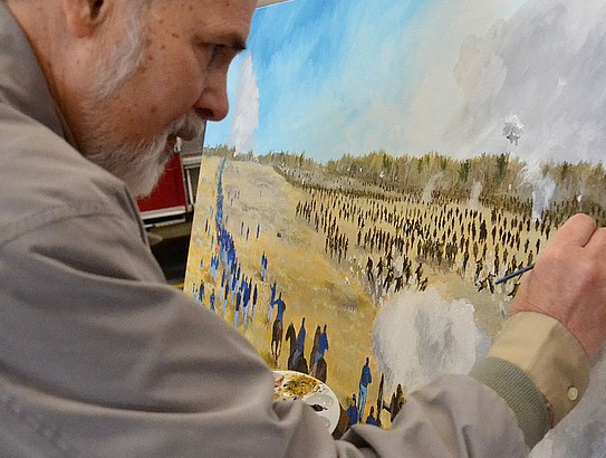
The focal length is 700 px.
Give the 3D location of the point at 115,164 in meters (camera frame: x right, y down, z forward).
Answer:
(-0.24, -0.08, 0.93)

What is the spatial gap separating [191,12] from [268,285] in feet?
2.78

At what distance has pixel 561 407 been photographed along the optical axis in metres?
0.78

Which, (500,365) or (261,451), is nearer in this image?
(261,451)

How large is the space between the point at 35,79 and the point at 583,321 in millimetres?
669

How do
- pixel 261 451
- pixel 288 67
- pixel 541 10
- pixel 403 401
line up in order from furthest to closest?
pixel 288 67
pixel 403 401
pixel 541 10
pixel 261 451

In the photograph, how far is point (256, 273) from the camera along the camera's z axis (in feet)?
5.44

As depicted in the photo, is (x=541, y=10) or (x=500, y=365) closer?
(x=500, y=365)

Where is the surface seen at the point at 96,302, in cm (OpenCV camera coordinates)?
(-18, 6, 62)

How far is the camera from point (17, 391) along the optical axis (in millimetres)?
593

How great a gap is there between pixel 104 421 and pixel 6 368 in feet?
0.30

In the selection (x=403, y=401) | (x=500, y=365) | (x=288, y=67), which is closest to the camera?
(x=500, y=365)

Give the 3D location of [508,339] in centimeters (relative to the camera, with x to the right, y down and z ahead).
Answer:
(24, 13, 80)

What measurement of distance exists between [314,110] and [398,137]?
1.13 feet

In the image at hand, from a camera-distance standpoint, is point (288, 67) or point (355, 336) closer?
point (355, 336)

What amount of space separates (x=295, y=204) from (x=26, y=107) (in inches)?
32.1

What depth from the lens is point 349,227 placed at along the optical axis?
133 cm

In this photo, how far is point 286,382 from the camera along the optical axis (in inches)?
53.9

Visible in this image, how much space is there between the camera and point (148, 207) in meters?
4.74

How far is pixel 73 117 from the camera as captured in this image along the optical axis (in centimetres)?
88

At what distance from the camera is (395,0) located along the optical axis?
49.6 inches

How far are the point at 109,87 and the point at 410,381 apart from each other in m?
0.65

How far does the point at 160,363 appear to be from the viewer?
2.08 ft
